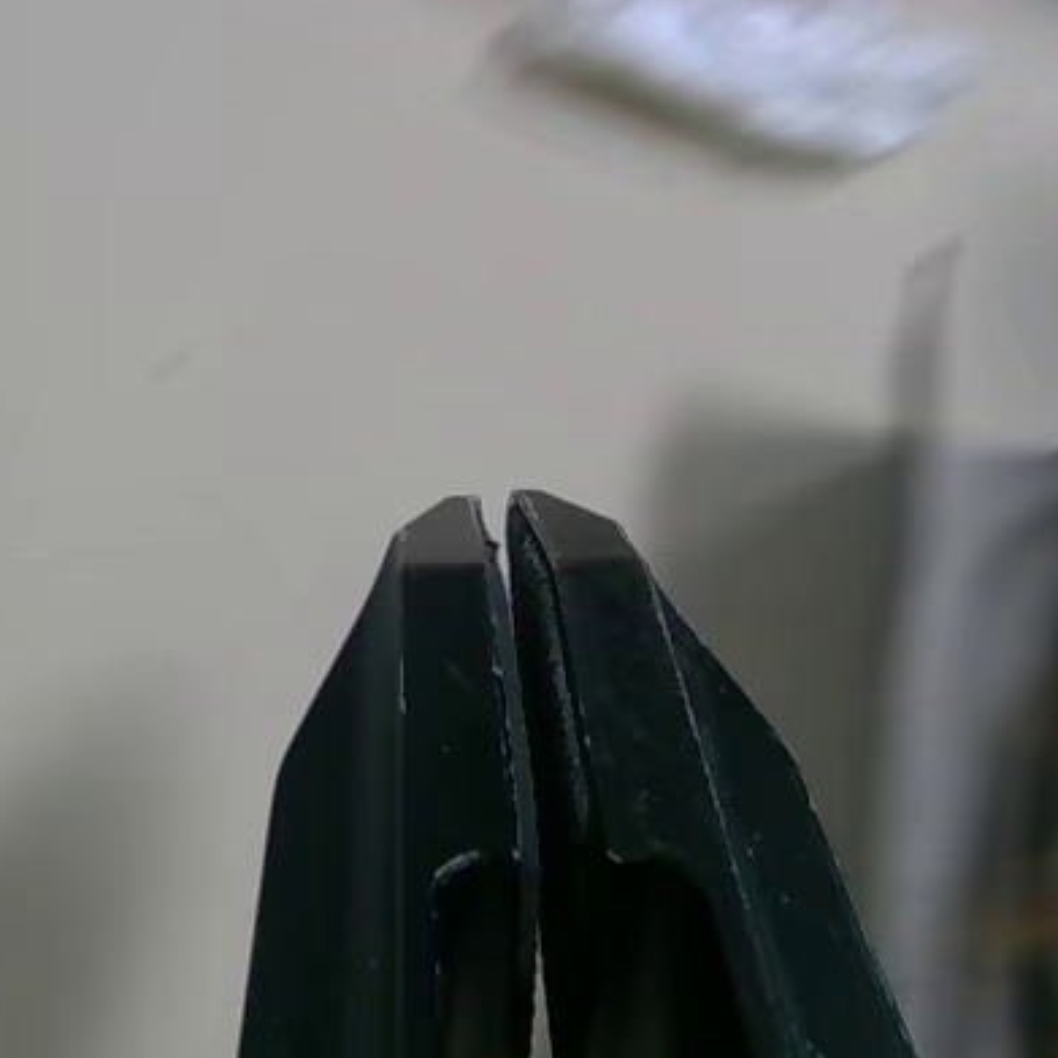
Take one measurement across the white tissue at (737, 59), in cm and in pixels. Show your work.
Actual size ≈ 10.4 cm
Opposite edges: (539, 59), (970, 59)
Size in pixels = 970 - 539 = 431 px
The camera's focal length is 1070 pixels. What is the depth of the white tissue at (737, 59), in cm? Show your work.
Depth = focal length * actual size / size in pixels = 1070 * 10.4 / 431 = 25.8 cm
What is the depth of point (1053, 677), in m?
0.169
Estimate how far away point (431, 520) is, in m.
0.088
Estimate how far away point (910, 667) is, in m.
0.170
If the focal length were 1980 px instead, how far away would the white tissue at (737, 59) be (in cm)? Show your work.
Depth = focal length * actual size / size in pixels = 1980 * 10.4 / 431 = 47.8 cm
